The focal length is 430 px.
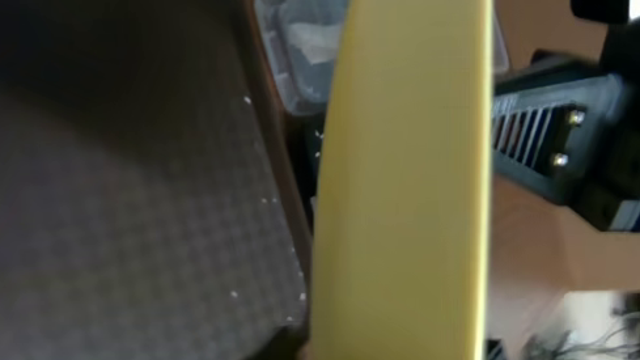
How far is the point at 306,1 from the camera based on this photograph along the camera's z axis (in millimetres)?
460

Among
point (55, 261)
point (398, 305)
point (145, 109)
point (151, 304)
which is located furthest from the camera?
point (145, 109)

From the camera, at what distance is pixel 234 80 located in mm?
426

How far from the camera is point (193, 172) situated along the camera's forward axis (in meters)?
0.383

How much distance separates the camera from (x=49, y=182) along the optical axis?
316mm

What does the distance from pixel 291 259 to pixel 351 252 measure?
36.6cm

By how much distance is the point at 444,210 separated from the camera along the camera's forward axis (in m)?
0.065

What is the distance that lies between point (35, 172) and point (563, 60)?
13.34 inches

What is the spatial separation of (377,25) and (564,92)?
0.145 metres

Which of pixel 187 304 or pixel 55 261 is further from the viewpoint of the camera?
pixel 187 304

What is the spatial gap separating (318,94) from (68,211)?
272 millimetres

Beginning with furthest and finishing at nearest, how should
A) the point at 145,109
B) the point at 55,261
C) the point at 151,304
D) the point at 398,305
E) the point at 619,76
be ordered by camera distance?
the point at 145,109, the point at 151,304, the point at 55,261, the point at 619,76, the point at 398,305

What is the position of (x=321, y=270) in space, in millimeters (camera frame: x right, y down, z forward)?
(0, 16, 73)

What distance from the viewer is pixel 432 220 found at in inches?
2.55

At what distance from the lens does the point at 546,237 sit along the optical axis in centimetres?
82.0

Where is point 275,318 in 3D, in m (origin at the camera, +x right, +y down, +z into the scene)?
(-0.042, 0.132, 0.403)

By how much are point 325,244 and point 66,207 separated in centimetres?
30.6

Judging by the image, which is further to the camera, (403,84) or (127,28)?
(127,28)

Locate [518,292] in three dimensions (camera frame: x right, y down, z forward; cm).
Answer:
(35.3, 20.0, 71.7)

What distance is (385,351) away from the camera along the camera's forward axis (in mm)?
65

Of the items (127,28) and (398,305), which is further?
(127,28)

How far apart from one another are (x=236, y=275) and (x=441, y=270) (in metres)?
0.345

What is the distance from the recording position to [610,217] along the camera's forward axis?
181 mm
